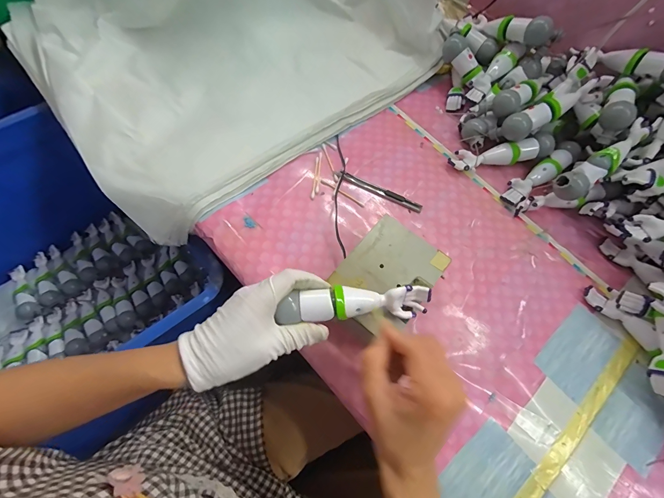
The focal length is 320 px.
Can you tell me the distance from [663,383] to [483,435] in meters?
0.196

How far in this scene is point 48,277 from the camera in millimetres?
714

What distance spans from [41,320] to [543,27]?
3.456ft

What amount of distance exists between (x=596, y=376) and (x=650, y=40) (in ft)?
1.510

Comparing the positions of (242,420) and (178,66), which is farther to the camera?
(178,66)

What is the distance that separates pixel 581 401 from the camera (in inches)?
13.67

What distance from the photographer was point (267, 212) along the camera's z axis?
1.382ft

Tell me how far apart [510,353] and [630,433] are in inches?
5.53

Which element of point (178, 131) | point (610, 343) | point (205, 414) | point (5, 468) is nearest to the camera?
point (5, 468)

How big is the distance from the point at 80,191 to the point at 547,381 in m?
0.915

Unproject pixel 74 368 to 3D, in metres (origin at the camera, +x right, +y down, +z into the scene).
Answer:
(-0.221, 0.103, 0.272)

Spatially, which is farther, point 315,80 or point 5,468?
point 315,80

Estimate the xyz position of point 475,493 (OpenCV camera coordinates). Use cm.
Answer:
(13.9, 23.7, 30.8)

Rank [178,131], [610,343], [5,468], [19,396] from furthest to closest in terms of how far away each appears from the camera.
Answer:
[178,131] → [610,343] → [19,396] → [5,468]

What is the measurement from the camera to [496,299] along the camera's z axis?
394 mm

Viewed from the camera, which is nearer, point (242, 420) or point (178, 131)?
point (242, 420)

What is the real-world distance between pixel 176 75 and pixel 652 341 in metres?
0.757

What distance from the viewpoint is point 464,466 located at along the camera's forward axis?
31.7 centimetres

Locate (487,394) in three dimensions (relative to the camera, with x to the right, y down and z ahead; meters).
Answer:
(0.170, 0.159, 0.348)

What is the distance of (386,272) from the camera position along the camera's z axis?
34.0cm

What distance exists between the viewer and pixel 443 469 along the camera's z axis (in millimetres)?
317

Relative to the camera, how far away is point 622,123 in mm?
406

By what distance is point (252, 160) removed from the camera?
0.441 metres
